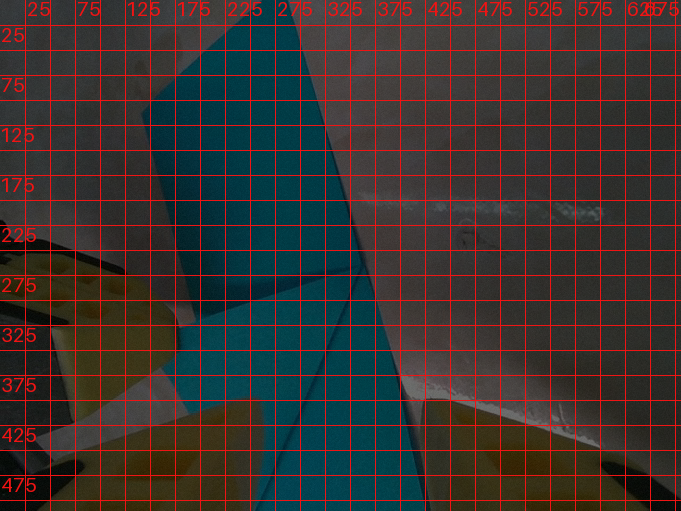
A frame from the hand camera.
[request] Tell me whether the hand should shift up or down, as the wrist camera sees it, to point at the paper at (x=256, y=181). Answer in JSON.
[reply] {"result": "up"}
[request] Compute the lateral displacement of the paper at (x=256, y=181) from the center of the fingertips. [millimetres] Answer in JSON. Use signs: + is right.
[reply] {"right_mm": -32}
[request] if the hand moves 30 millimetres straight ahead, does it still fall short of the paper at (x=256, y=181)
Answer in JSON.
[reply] {"result": true}
